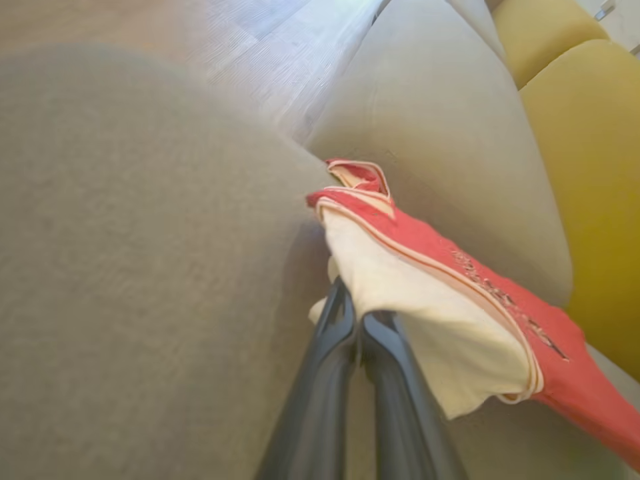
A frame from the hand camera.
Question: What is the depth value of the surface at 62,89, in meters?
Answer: 0.210

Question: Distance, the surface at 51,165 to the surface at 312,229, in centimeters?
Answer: 14.9

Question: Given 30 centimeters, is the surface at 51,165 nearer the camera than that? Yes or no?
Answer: Yes.

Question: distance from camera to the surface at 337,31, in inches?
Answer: 53.5

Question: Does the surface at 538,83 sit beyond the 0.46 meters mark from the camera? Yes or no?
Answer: Yes.

